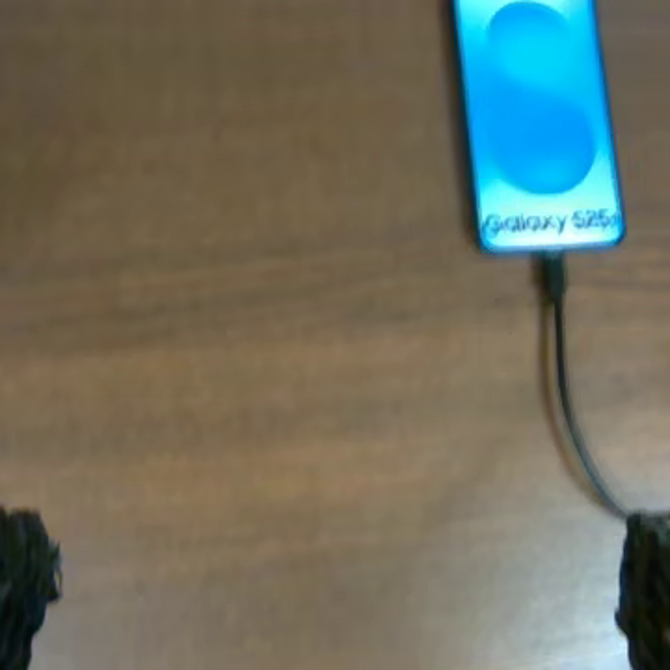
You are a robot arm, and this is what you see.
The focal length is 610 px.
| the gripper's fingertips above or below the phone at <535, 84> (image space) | below |
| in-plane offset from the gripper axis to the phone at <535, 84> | right 9.4 centimetres, then up 5.3 centimetres |
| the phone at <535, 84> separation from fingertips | 27.9 centimetres |
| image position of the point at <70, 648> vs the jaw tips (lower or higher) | lower |
